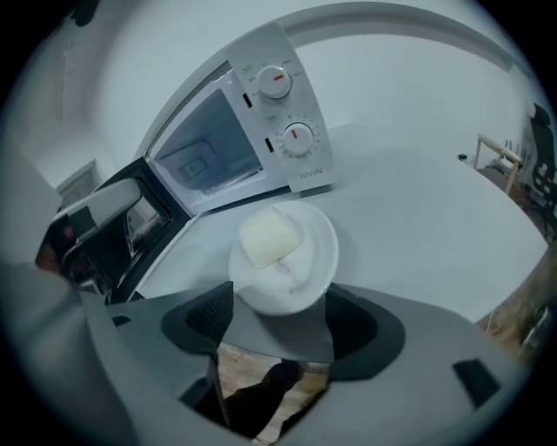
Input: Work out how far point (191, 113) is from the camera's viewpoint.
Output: Around 17.2 cm
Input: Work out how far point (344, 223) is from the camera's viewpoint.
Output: Around 15.0 cm
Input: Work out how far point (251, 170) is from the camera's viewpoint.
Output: Around 30.3 cm
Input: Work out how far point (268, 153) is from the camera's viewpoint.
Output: Around 20.8 cm
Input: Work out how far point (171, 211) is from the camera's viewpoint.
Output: Around 31.1 cm
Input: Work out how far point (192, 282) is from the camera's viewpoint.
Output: Around 17.7 cm
